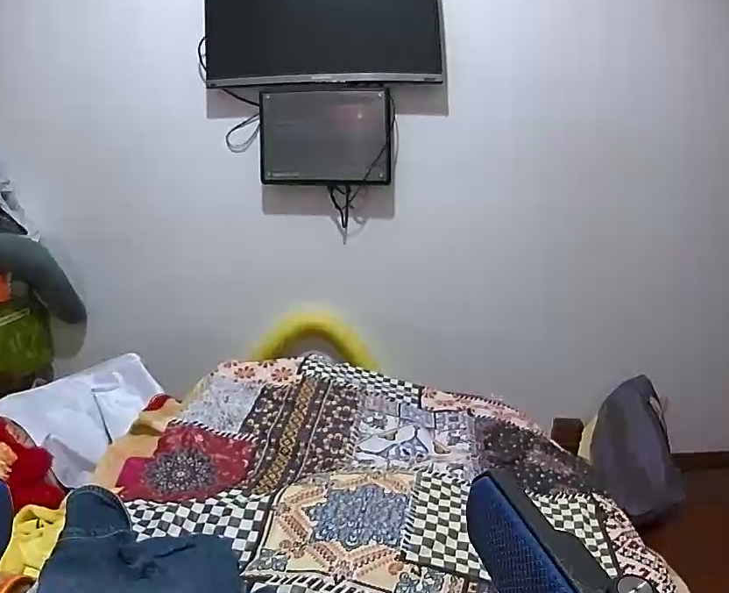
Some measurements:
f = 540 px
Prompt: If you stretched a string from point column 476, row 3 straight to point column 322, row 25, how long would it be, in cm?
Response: 50.4 cm

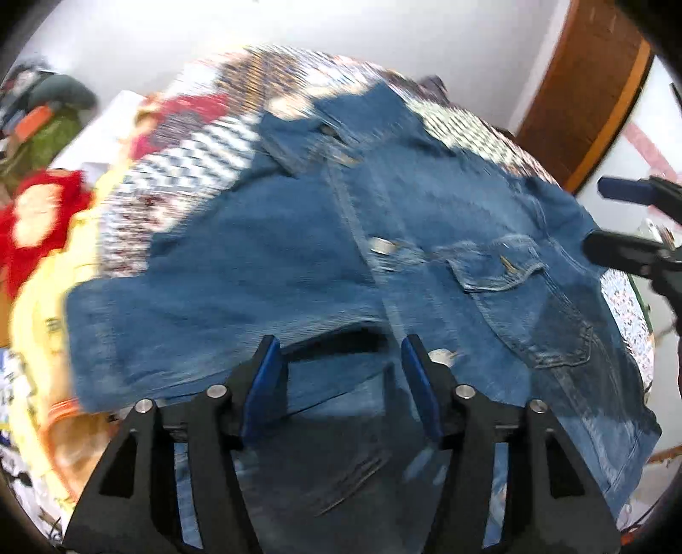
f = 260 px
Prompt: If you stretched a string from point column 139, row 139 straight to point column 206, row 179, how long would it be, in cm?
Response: 25.4 cm

